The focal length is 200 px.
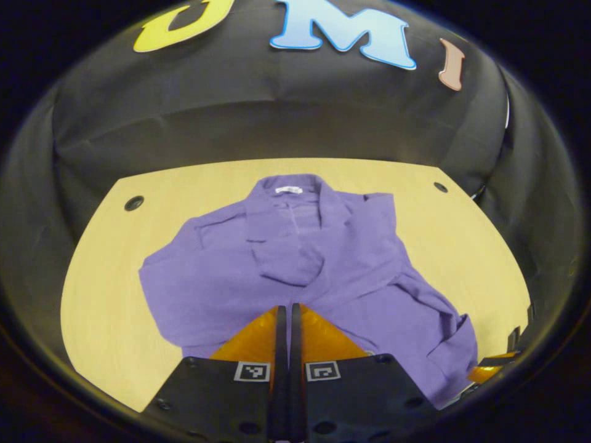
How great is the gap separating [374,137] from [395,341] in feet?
1.822

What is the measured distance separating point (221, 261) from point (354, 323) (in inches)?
8.10

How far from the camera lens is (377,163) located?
1.857ft

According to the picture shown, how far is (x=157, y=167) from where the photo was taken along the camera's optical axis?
1.617 feet

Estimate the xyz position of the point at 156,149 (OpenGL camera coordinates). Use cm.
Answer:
(-41.8, 25.2, -44.9)

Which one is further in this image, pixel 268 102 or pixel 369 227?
pixel 268 102

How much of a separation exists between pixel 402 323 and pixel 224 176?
0.512 metres

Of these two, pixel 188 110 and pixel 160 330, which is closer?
pixel 160 330

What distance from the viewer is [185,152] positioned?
47.8 centimetres

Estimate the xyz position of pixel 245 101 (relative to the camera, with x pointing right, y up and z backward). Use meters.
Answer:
(-0.119, 0.340, -0.394)

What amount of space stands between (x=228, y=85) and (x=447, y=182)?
0.785m

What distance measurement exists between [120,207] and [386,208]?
0.612 meters

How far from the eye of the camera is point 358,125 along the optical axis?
455 mm

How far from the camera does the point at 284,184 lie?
42.2 cm

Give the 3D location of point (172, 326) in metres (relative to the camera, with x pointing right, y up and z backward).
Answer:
(-0.157, -0.152, -0.180)

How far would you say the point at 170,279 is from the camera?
22.9 cm

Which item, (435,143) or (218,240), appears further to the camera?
(435,143)

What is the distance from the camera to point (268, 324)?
111mm

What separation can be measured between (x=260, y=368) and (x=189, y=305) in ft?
0.654

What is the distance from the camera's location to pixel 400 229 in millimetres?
359

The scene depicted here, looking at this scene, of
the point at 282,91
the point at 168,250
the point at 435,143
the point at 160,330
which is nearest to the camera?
the point at 160,330

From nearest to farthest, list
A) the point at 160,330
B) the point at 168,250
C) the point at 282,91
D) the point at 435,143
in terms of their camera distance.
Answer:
1. the point at 160,330
2. the point at 168,250
3. the point at 282,91
4. the point at 435,143

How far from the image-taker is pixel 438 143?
1.608 ft
